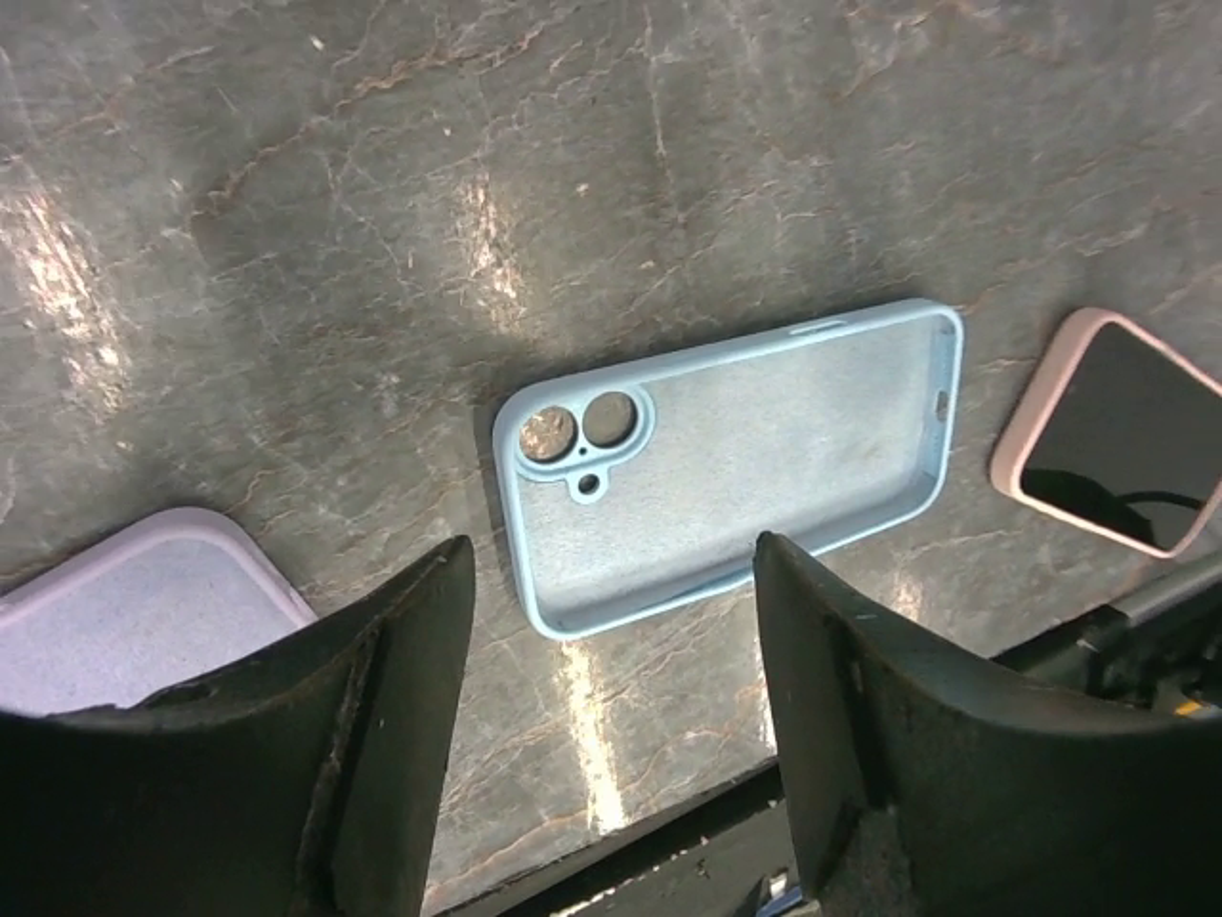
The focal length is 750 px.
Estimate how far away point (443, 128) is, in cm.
16.2
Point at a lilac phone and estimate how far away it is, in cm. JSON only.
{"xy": [134, 612], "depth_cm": 16.6}
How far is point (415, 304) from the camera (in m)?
0.173
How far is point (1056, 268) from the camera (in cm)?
26.0
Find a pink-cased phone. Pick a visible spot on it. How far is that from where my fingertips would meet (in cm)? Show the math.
Where the fingertips would meet: pixel (613, 556), depth ≈ 14.9 cm
Pink-cased phone: pixel (1129, 436), depth ≈ 29.7 cm
Ahead = object depth − fingertip depth = 29.7 − 14.9 = 14.8 cm
Right of the fingertips ≈ 20.5 cm
Down from the fingertips ≈ -2.9 cm
Straight-line distance = √(ahead² + right² + down²) = √(14.8² + 20.5² + (-2.9)²) = 25.4 cm
